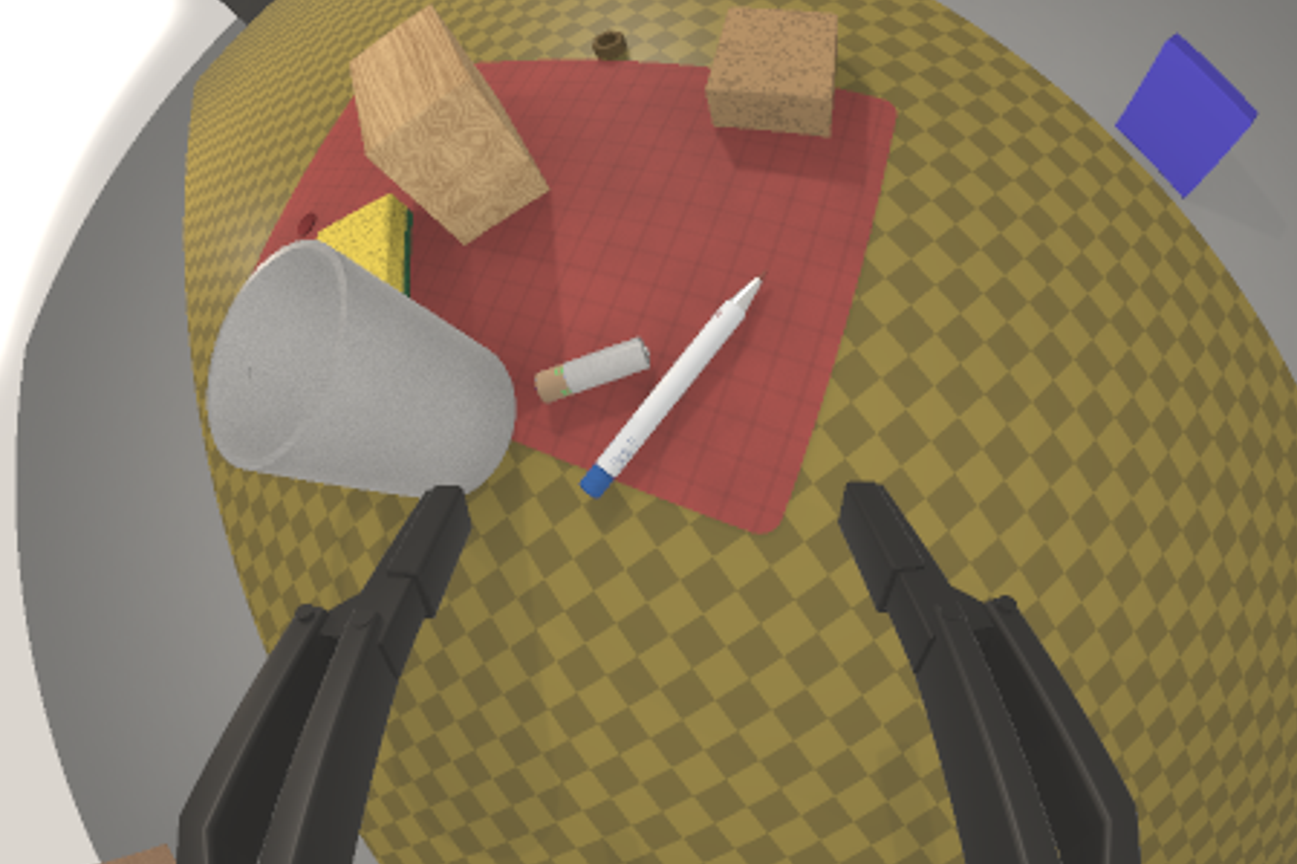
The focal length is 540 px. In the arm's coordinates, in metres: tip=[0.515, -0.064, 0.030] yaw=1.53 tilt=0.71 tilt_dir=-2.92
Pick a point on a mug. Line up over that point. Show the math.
Mug: pixel (374, 391)
Going straight down, the gripper lands at: (698, 518)
Offset right in the picture: about -0.088 m
Offset up in the picture: about 0.036 m
Picture right, in the arm's axes = (cos(yaw), sin(yaw)) = (cos(1.53), sin(1.53)) = (0.041, 0.999)
Picture up, in the arm's axes = (-sin(yaw), cos(yaw)) = (-0.999, 0.041)
Move = offset right * picture right + offset up * picture up = -0.088 * (0.041, 0.999) + 0.036 * (-0.999, 0.041) = (-0.040, -0.086) m
Goal = tip + move = (0.515, -0.064) + (-0.040, -0.086) = (0.475, -0.150) m
Length of the move = sqrt((-0.040)^2 + (-0.086)^2) = 0.095 m
Lined up already (within 0.02 m)? 0.095 >= 0.02, so no
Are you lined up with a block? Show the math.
Block: pixel (440, 128)
Going straight down, the gripper lands at: (698, 518)
Offset right in the picture: about -0.095 m
Offset up in the picture: about 0.164 m
Picture right, in the arm's axes = (cos(yaw), sin(yaw)) = (cos(1.53), sin(1.53)) = (0.041, 0.999)
Picture up, in the arm's axes = (-sin(yaw), cos(yaw)) = (-0.999, 0.041)
Move = offset right * picture right + offset up * picture up = -0.095 * (0.041, 0.999) + 0.164 * (-0.999, 0.041) = (-0.168, -0.088) m
Goal = tip + move = (0.515, -0.064) + (-0.168, -0.088) = (0.347, -0.152) m
Length of the move = sqrt((-0.168)^2 + (-0.088)^2) = 0.190 m
Lined up (within 0.02 m)? 0.190 >= 0.02, so no
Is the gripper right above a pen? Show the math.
Pen: pixel (668, 391)
Going straight down, the gripper lands at: (698, 518)
Offset right in the picture: about -0.009 m
Offset up in the picture: about 0.052 m
Picture right, in the arm's axes = (cos(yaw), sin(yaw)) = (cos(1.53), sin(1.53)) = (0.041, 0.999)
Picture up, in the arm's axes = (-sin(yaw), cos(yaw)) = (-0.999, 0.041)
Move = offset right * picture right + offset up * picture up = -0.009 * (0.041, 0.999) + 0.052 * (-0.999, 0.041) = (-0.052, -0.007) m
Goal = tip + move = (0.515, -0.064) + (-0.052, -0.007) = (0.463, -0.071) m
Length of the move = sqrt((-0.052)^2 + (-0.007)^2) = 0.052 m
Lined up (within 0.02 m)? 0.052 >= 0.02, so no
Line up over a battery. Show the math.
Battery: pixel (593, 371)
Going straight down, the gripper lands at: (698, 518)
Offset right in the picture: about -0.041 m
Offset up in the picture: about 0.062 m
Picture right, in the arm's axes = (cos(yaw), sin(yaw)) = (cos(1.53), sin(1.53)) = (0.041, 0.999)
Picture up, in the arm's axes = (-sin(yaw), cos(yaw)) = (-0.999, 0.041)
Move = offset right * picture right + offset up * picture up = -0.041 * (0.041, 0.999) + 0.062 * (-0.999, 0.041) = (-0.064, -0.038) m
Goal = tip + move = (0.515, -0.064) + (-0.064, -0.038) = (0.451, -0.102) m
Length of the move = sqrt((-0.064)^2 + (-0.038)^2) = 0.074 m
Lined up already (within 0.02 m)? 0.074 >= 0.02, so no
